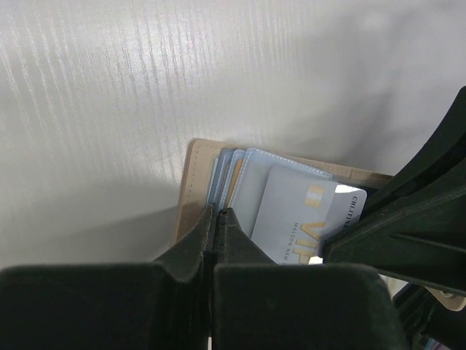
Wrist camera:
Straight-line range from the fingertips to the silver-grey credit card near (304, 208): 4cm.
